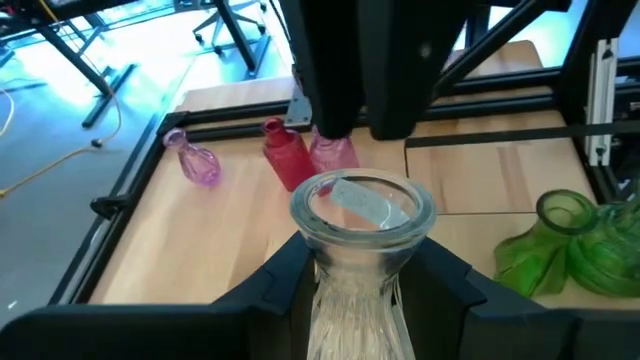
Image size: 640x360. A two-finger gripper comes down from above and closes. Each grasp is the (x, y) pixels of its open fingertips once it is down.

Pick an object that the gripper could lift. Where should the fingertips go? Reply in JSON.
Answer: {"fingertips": [[172, 161], [199, 139]]}

